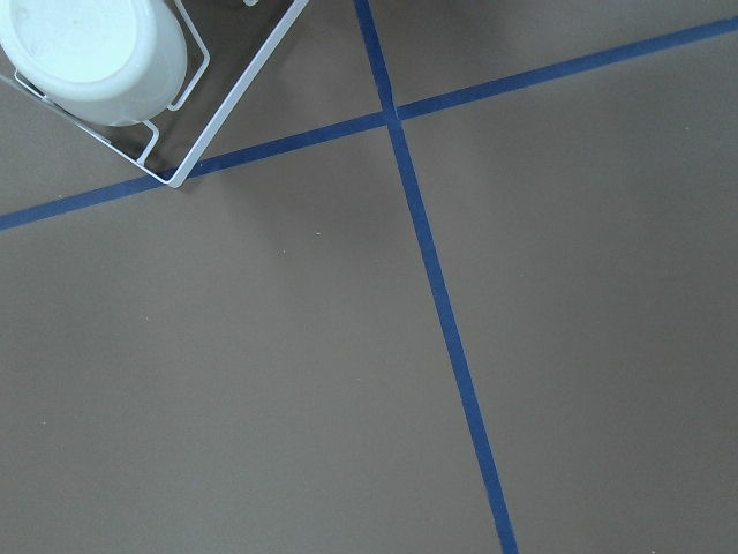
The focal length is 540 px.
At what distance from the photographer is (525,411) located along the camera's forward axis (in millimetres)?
350

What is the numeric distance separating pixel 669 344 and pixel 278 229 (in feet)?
0.877

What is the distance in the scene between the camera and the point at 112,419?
0.355 m

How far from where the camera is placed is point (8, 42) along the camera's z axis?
0.653ft

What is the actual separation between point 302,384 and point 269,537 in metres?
0.101

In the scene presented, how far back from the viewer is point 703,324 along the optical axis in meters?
0.349

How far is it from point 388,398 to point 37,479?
9.41 inches

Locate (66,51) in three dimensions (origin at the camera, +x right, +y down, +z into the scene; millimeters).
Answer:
(-116, -87, 204)

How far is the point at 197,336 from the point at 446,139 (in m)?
0.211

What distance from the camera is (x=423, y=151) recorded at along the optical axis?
0.357 metres

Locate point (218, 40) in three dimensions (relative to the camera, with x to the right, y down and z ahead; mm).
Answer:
(-102, -161, 360)

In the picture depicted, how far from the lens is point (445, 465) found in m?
0.349

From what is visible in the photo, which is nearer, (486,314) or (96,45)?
(96,45)

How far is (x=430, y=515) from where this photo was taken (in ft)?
1.143

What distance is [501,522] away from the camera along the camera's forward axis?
1.140ft

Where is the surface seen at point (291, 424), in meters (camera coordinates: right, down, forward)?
(-0.051, 0.095, 0.353)

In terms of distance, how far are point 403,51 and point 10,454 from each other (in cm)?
37.5

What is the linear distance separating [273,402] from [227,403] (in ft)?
0.100

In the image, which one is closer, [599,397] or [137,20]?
[137,20]

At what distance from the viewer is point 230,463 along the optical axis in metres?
0.352
